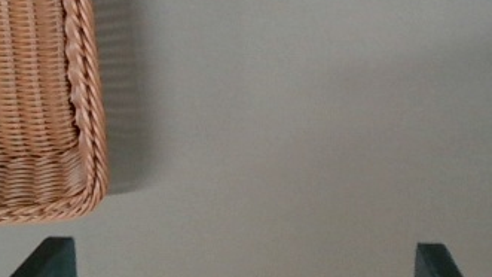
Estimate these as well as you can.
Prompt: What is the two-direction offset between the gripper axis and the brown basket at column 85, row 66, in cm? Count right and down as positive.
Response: -13.9, -3.0

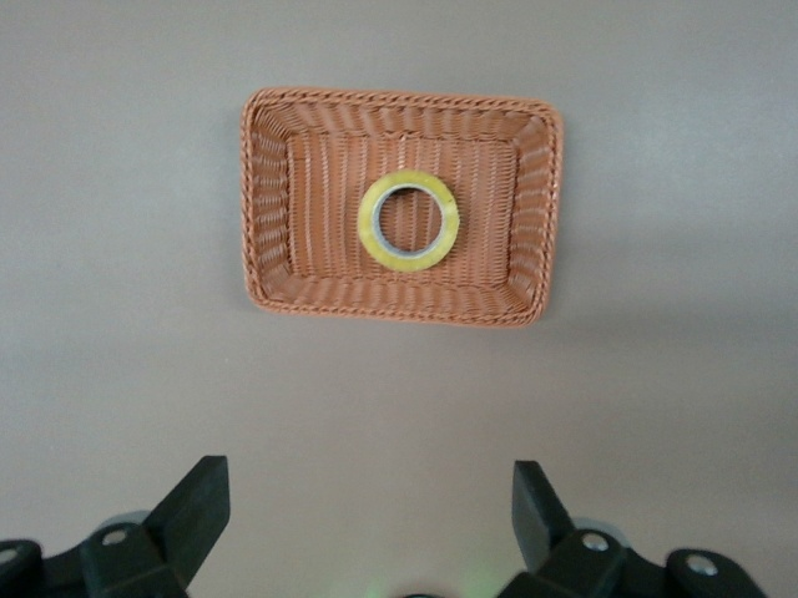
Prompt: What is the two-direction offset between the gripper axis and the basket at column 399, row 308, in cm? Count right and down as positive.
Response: 0.6, -2.3

